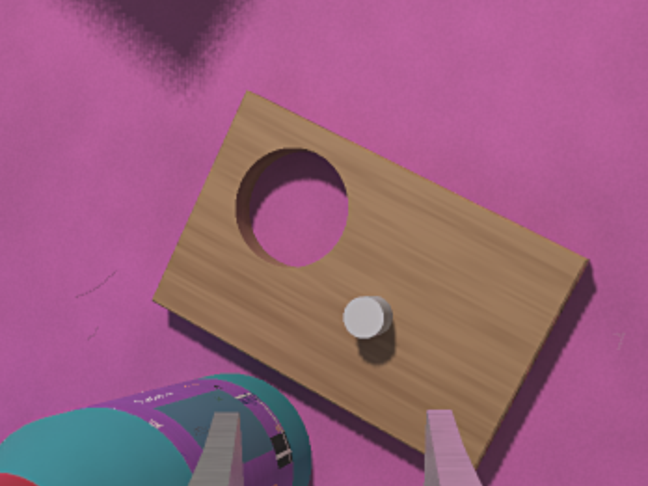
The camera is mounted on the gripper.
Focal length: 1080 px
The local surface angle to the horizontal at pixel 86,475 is 70 degrees.
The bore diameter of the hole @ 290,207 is 3 cm.
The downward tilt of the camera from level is 73 degrees.
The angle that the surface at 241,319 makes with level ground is 0 degrees.
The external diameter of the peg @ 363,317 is 1 cm.
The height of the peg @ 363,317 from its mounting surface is 1 cm.
